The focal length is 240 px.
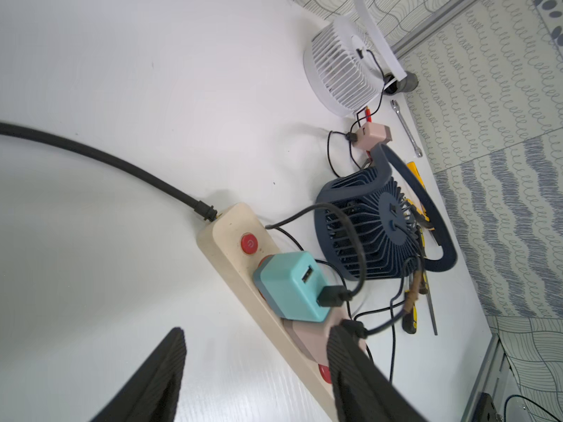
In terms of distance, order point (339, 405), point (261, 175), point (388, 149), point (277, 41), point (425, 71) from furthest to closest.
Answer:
point (425, 71) > point (277, 41) > point (388, 149) > point (261, 175) > point (339, 405)

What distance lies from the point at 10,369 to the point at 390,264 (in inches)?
11.85

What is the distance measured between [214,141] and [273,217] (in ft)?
0.318

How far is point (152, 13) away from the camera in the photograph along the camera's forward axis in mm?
223

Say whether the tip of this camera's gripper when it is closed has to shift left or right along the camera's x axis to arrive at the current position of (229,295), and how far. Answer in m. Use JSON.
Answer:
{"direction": "left", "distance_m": 0.035}

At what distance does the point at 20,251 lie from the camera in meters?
0.121

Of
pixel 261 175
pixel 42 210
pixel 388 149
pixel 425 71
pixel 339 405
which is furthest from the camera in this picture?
pixel 425 71

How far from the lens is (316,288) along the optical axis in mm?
160

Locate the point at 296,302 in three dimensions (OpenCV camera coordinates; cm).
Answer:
(0.9, 5.6, 15.9)

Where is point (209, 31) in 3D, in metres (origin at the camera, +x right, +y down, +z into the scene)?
(-0.086, -0.199, 0.268)

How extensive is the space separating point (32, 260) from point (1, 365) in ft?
0.162

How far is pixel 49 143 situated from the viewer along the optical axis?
140 mm

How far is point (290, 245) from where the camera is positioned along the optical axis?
264 mm

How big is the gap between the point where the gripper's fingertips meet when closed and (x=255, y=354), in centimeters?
12.6

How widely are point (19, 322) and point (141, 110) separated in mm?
158

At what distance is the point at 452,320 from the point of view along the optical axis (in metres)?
0.493

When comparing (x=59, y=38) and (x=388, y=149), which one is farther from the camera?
(x=388, y=149)

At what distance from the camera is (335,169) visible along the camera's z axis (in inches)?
14.34

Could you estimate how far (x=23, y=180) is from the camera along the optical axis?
0.129m

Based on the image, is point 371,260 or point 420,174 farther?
point 420,174

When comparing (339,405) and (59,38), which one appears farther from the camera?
(59,38)

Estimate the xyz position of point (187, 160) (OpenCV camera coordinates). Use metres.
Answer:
(-0.086, -0.043, 0.206)

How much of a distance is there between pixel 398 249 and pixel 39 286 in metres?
0.316

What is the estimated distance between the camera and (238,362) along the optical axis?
19.1cm

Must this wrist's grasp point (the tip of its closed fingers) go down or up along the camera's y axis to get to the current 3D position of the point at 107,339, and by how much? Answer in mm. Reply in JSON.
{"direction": "down", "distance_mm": 27}

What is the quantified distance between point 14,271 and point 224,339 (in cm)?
14.0

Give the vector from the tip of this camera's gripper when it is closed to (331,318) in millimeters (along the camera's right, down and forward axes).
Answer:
(43, 19, 70)
